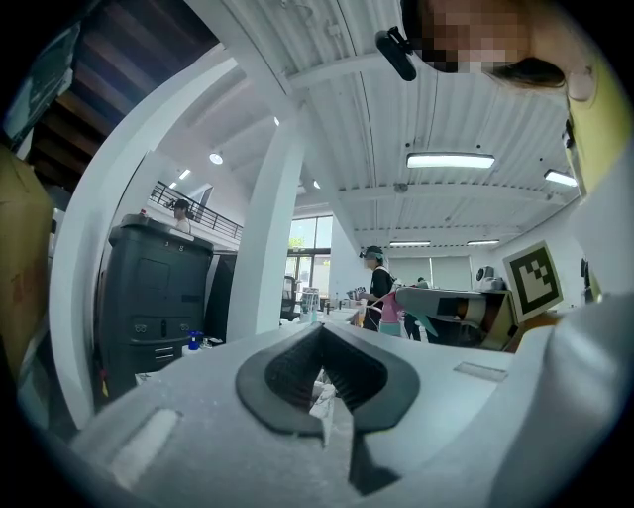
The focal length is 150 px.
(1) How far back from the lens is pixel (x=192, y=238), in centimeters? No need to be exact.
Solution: 61 centimeters
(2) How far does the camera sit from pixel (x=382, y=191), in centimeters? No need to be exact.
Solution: 232 centimeters
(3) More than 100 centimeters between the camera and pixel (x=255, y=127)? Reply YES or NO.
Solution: YES
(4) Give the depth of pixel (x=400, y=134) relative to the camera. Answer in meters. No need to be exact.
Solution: 1.35 meters
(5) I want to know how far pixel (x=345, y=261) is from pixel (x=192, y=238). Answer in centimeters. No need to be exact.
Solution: 554 centimeters
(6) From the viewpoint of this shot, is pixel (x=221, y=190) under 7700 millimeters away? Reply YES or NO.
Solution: YES
